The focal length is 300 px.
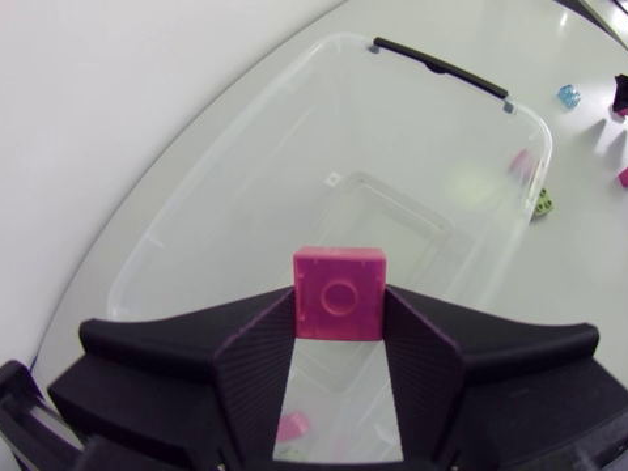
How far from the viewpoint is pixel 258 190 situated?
0.232 metres

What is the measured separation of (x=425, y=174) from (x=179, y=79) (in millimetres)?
384

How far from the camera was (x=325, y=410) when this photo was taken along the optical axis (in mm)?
280

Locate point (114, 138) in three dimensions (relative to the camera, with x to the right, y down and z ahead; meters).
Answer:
(-0.305, -0.138, 0.356)

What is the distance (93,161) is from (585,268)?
0.695m

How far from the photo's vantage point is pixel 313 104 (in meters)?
0.226

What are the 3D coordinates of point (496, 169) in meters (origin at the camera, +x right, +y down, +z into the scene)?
(0.150, -0.053, 0.207)

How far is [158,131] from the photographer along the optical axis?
414 millimetres

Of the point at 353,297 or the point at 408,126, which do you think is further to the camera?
the point at 408,126

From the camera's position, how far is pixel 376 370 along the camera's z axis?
0.283m

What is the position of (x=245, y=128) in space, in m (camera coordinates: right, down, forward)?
(-0.048, -0.072, 0.189)

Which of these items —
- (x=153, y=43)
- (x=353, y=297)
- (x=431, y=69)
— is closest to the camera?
(x=353, y=297)

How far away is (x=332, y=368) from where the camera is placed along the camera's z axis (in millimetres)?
292

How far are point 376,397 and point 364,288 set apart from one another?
0.240 meters

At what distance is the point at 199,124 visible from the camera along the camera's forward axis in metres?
0.437

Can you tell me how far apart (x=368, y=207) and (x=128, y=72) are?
1.236 ft

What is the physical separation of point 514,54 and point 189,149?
1.925 feet

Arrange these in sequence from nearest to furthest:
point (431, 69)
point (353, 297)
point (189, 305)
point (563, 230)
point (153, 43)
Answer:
point (353, 297), point (431, 69), point (189, 305), point (563, 230), point (153, 43)

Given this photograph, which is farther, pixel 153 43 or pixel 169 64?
pixel 169 64

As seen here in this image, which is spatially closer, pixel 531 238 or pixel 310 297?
pixel 310 297

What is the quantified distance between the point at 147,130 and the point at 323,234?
1.070 feet

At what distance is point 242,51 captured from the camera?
0.430m

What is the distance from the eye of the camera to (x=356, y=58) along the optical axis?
0.204 m
